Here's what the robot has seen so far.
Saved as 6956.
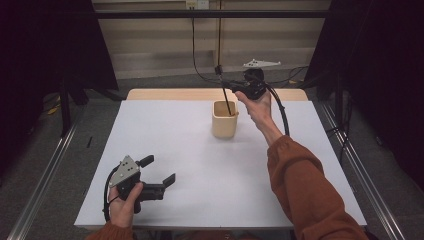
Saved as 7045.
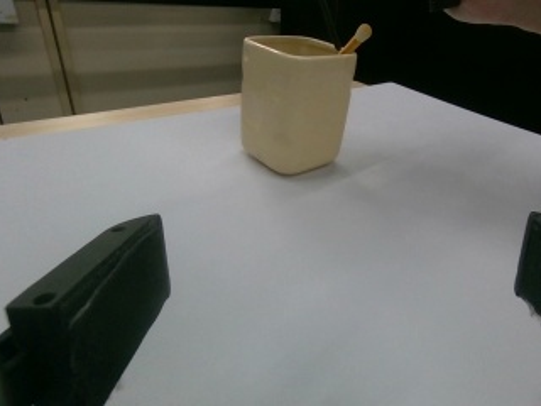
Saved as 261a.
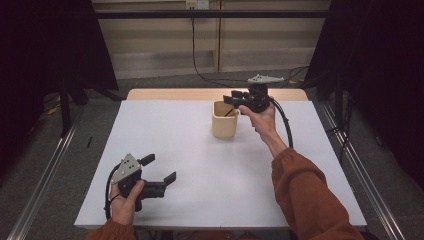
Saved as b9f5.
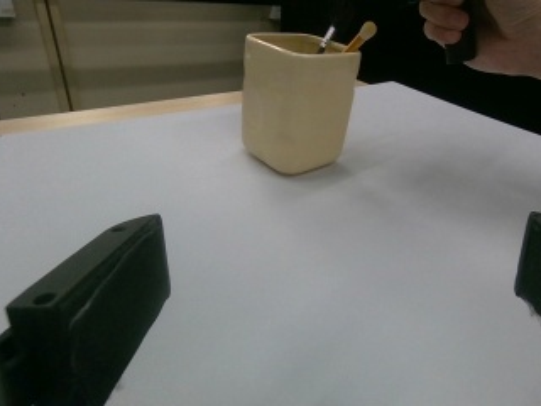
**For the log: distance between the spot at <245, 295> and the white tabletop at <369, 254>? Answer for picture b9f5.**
3.8 inches

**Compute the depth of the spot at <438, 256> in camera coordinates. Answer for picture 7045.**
10.5 inches

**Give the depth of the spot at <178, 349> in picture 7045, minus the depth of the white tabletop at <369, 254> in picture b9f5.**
-2.7 inches

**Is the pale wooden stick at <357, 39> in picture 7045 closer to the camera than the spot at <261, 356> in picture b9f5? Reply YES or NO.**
NO

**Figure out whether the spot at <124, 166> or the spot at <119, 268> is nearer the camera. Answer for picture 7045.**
the spot at <119, 268>

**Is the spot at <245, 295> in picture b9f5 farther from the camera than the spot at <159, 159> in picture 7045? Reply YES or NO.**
NO

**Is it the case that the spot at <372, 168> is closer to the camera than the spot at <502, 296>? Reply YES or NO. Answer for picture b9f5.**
NO

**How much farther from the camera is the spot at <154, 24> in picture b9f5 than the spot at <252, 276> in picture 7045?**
48.0 inches

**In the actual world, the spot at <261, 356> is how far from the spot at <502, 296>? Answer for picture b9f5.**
6.6 inches

